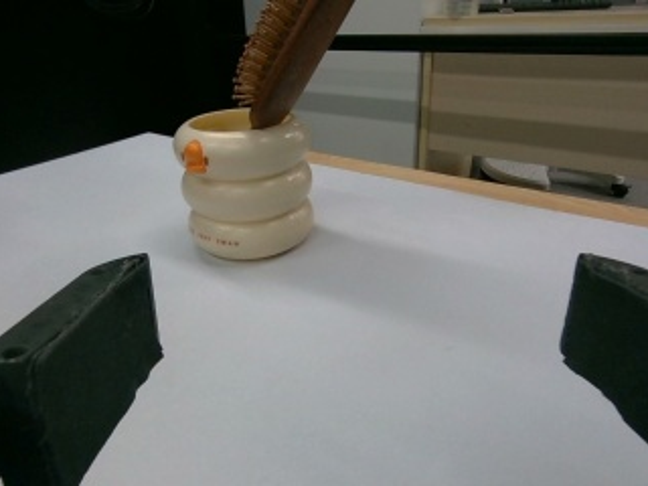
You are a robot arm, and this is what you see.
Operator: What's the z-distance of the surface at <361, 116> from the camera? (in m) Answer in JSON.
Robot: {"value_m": 1.60}
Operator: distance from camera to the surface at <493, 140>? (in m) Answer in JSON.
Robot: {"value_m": 1.42}
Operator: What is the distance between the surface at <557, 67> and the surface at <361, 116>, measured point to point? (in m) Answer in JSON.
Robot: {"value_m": 0.64}
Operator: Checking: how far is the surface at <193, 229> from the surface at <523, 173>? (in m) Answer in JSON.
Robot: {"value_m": 1.83}
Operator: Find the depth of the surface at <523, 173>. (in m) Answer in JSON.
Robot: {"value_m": 1.88}
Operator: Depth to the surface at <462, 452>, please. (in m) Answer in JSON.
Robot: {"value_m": 0.19}
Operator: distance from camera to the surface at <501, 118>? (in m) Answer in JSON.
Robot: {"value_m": 1.38}
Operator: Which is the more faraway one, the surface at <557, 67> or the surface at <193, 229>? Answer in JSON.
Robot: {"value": "surface at <557, 67>"}
